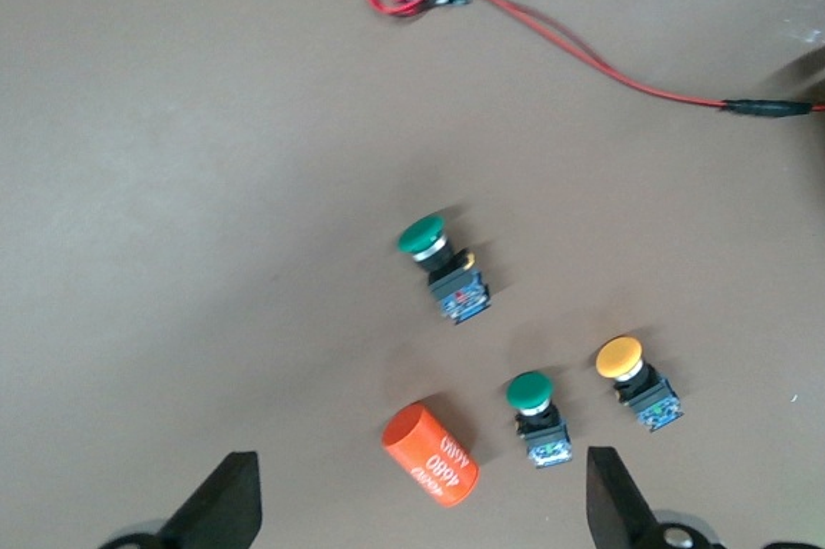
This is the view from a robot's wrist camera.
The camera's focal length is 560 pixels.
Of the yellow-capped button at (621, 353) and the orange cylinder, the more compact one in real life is the yellow-capped button.
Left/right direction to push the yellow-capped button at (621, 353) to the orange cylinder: left.
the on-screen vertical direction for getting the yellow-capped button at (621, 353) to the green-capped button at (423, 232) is up
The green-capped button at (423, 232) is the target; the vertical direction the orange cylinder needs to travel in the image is up.
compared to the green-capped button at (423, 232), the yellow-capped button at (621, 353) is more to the right in this shot.
